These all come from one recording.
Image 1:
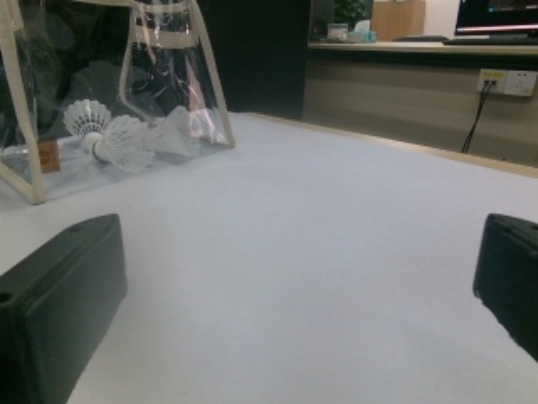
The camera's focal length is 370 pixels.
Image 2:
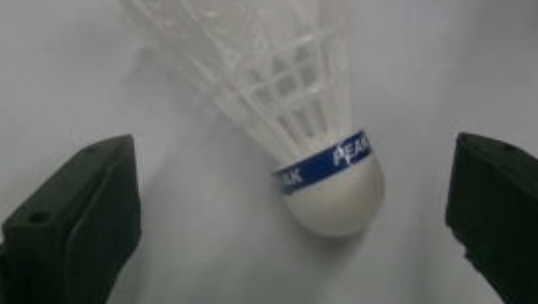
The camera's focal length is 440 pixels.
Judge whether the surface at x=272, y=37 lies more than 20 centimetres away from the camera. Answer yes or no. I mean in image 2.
No
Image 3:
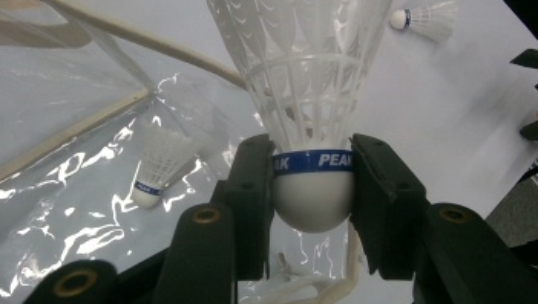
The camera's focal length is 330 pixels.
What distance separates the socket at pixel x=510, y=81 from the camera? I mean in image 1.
115.8 centimetres
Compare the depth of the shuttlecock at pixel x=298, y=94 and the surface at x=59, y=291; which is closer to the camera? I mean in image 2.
The surface at x=59, y=291
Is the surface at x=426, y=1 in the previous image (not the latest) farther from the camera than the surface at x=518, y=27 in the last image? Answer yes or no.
No
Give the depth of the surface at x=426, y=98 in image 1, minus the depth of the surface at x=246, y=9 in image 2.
126.8 centimetres
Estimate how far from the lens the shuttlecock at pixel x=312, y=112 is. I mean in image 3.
9.0 centimetres
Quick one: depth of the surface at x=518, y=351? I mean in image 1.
18.0 centimetres
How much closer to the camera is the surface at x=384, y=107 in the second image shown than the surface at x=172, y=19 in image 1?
27.4 centimetres
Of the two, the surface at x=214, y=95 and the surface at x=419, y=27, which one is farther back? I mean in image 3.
The surface at x=419, y=27
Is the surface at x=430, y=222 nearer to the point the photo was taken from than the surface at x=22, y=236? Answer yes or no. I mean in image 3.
Yes
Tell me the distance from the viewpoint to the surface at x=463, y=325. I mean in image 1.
19.6 centimetres
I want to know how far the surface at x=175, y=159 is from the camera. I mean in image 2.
12.1 centimetres
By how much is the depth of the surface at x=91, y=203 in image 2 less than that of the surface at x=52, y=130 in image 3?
25.7 centimetres
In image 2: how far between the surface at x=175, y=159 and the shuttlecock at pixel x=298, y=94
4.1 centimetres
